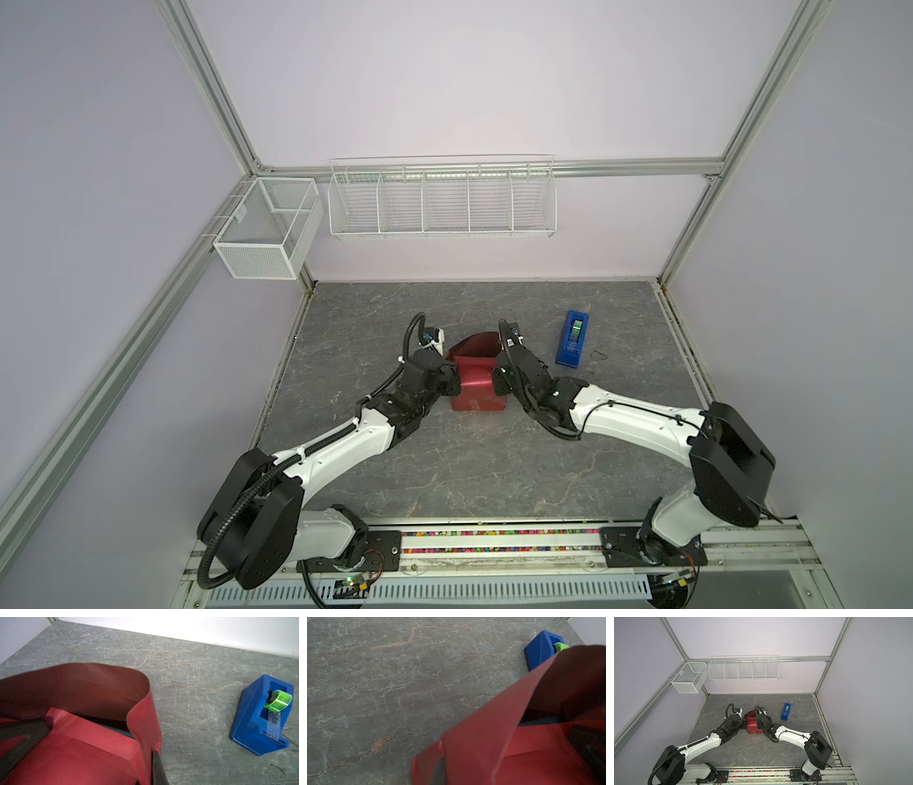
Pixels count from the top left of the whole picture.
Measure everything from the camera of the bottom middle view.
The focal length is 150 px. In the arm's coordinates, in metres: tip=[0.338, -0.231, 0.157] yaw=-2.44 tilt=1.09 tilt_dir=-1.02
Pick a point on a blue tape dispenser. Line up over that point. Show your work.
Blue tape dispenser: pixel (538, 650)
Going straight down, the gripper lands at: (413, 782)
Offset right in the picture: about 0.268 m
Offset up in the picture: about 0.253 m
Picture right, in the arm's axes = (cos(yaw), sin(yaw)) = (cos(-2.44), sin(-2.44)) = (-0.764, -0.645)
Picture up, in the arm's axes = (-sin(yaw), cos(yaw)) = (0.645, -0.764)
Move = offset right * picture right + offset up * picture up = 0.268 * (-0.764, -0.645) + 0.253 * (0.645, -0.764) = (-0.042, -0.366) m
New position = tip + move = (0.338, -0.231) + (-0.042, -0.366) = (0.296, -0.597) m
Length of the move = sqrt((-0.042)^2 + (-0.366)^2) = 0.368 m
Lined up to begin with (within 0.02 m)? 0.368 >= 0.02, so no
